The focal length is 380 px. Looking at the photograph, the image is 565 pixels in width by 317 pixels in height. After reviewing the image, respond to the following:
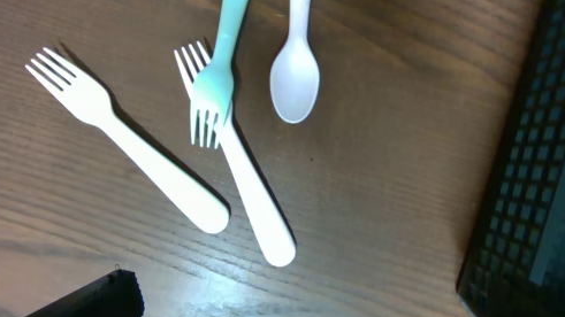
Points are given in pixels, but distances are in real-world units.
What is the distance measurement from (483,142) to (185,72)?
0.217 m

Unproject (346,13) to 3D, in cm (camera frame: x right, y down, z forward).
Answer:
(4.6, -10.2, 26.0)

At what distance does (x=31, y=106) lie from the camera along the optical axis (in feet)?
0.856

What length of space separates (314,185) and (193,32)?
134 mm

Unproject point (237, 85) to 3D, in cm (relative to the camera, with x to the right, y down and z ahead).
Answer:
(-3.0, -5.0, 26.1)

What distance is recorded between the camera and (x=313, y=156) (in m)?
0.262

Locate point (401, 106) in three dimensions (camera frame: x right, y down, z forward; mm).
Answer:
(85, -37, 261)

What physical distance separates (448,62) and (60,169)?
0.916 feet

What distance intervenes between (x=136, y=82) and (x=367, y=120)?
0.161 m

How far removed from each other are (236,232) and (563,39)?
24.8 centimetres

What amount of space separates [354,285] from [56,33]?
267 mm

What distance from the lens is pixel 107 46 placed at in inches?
10.23

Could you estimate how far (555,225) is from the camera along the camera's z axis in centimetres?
18.4

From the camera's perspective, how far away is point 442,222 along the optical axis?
26.3cm

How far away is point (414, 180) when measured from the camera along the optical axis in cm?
26.2

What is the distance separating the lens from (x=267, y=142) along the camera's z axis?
0.262 metres

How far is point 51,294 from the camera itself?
10.40 inches

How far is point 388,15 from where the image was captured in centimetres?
26.0
